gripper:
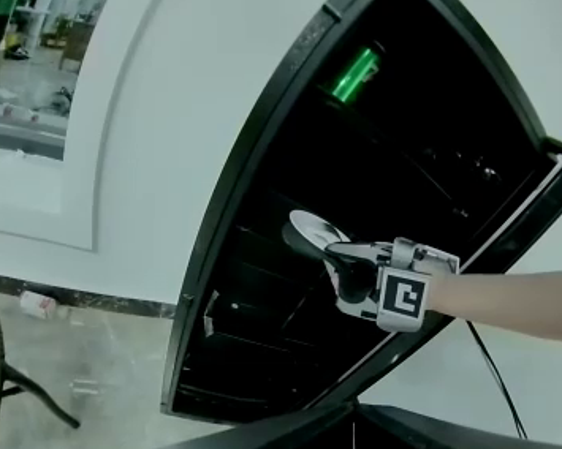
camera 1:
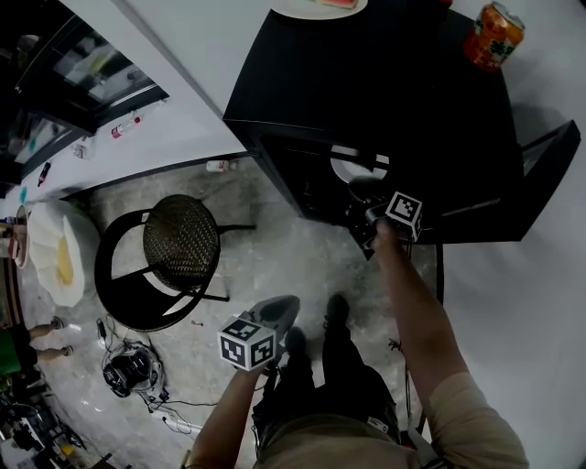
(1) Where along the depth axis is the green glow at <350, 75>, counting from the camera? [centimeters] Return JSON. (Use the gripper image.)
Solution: {"answer_cm": 32.5}
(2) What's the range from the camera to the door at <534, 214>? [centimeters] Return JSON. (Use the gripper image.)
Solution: {"answer_cm": 21.8}
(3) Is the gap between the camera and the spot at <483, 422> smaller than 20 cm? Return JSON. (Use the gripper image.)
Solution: {"answer": false}
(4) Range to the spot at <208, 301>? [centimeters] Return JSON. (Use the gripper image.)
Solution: {"answer_cm": 41.4}
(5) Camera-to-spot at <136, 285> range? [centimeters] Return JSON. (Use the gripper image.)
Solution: {"answer_cm": 72.7}
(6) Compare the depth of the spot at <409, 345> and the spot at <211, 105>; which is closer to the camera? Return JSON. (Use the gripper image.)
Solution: {"answer": "spot at <409, 345>"}
